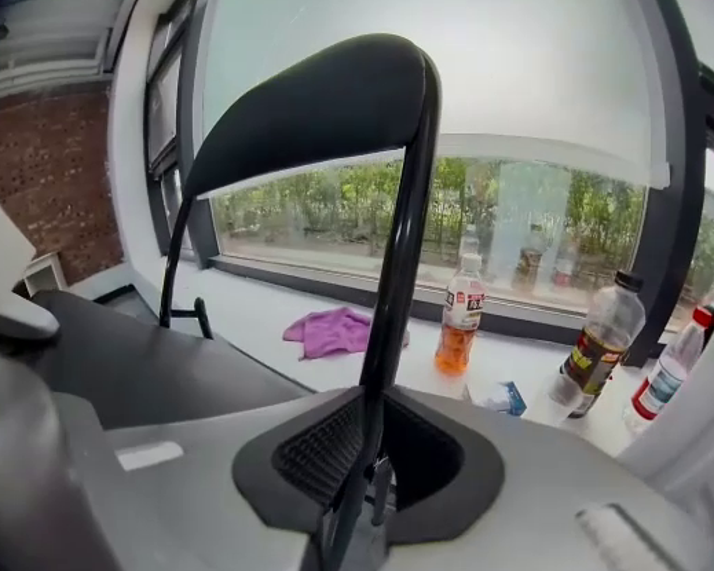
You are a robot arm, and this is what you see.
Input: does the camera sit more than 90 cm from point (332, 249)
Output: no
Input: does the camera sit more than 10 cm from point (465, 377)
Output: yes
Input: does the camera sit more than 80 cm from point (368, 164)
Output: no
Input: does the camera sit more than 79 cm from point (362, 314)
Output: no
